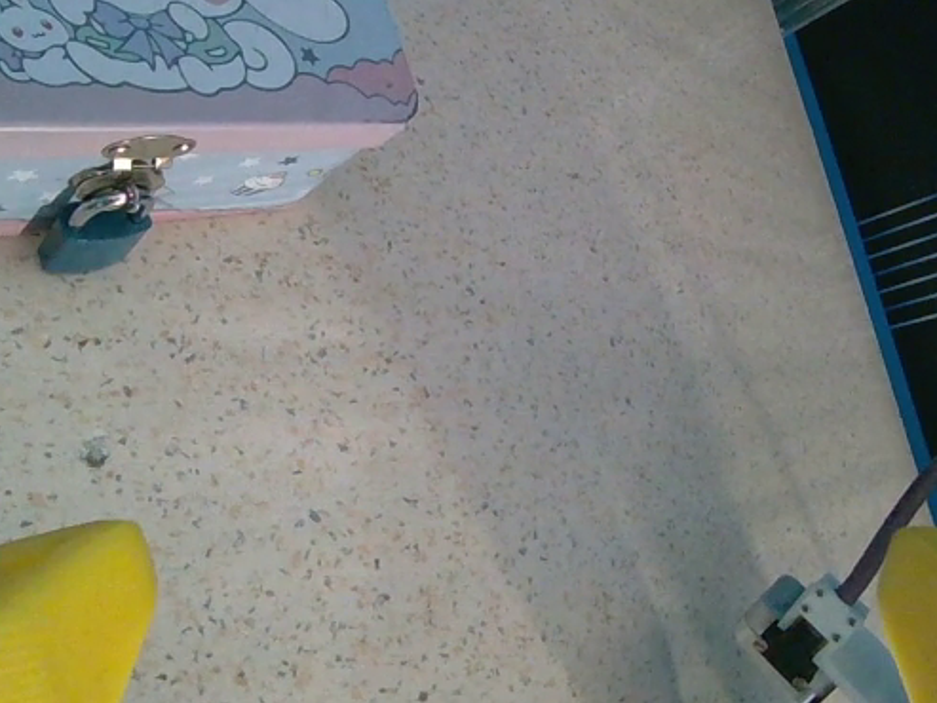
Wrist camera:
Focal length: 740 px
Would shifting the gripper slightly rightward, as seen by the camera, bring it nearer to the padlock located at column 92, row 230?
A) yes
B) no
B) no
If an object sitting exactly at the photo's centre swapped places with the padlock located at column 92, row 230, which way would that object move, right or left?
A) left
B) right
A) left
